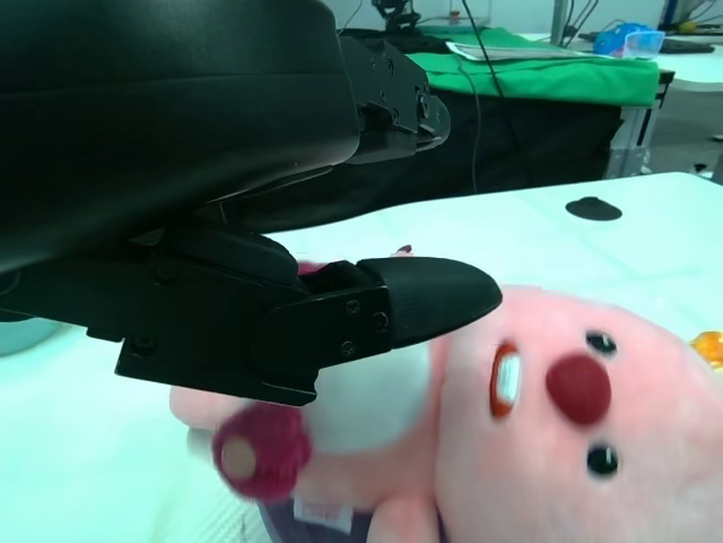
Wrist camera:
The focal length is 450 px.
Compute the depth of the point at (262, 171) in camera coordinates.
1. 2.8 inches 2. 17.0 inches 3. 5.1 inches 4. 9.3 inches
1. 2.8 inches
Could you check if the point at (70, 381) is closer to the camera than 20 inches?
1. Yes 2. No
1. Yes
Check which of the point at (96, 258) and the point at (645, 129) is farther from the camera.
1. the point at (96, 258) 2. the point at (645, 129)
2. the point at (645, 129)
Please compute the straight-line distance between the point at (262, 171) and the point at (96, 258).
1. 0.8 inches 2. 1.3 inches
2. 1.3 inches
Find the distance between the point at (250, 97) and the camera.
1. 8.7 inches 2. 2.6 inches 3. 5.8 inches 4. 3.9 inches
2. 2.6 inches
which one is more distant the point at (340, 204) or the point at (695, 370)
1. the point at (340, 204) 2. the point at (695, 370)
1. the point at (340, 204)
Straight-line distance, the point at (645, 129) to the point at (340, 204)?
1. 41.9 inches 2. 24.1 inches
2. 24.1 inches
